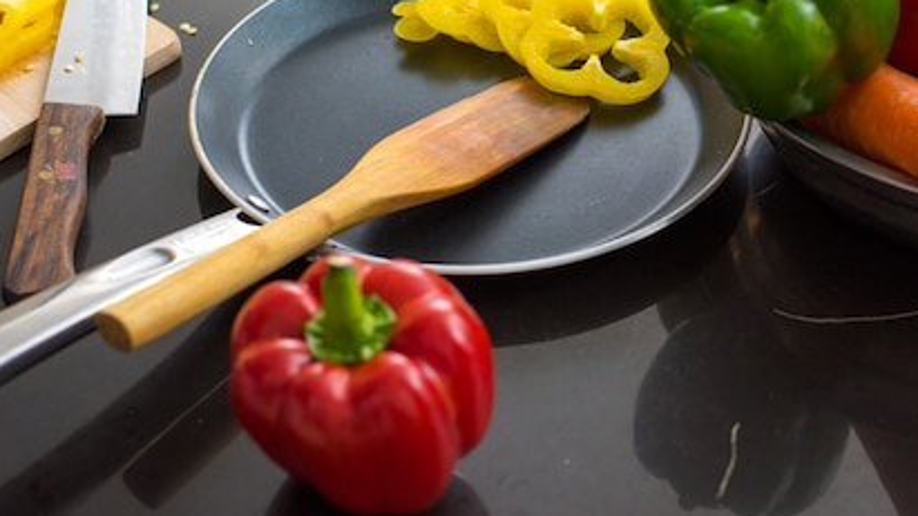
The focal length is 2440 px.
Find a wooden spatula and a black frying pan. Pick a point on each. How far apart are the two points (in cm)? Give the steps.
Wooden spatula: at (360, 197), depth ≈ 101.1 cm
Black frying pan: at (391, 81), depth ≈ 114.4 cm
Difference in the image plane ≈ 4.9 cm
Depth difference = 114.4 − 101.1 = 13.3 cm
Straight-line distance = √(difference in the image plane² + depth difference²) = √(4.9² + 13.3²) = 14.2 cm
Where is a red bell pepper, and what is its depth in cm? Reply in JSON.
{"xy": [365, 380], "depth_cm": 87.0}
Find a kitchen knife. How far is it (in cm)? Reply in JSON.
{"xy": [81, 90], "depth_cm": 111.0}
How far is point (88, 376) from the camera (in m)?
0.988
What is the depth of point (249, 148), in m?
1.093
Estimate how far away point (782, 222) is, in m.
1.069
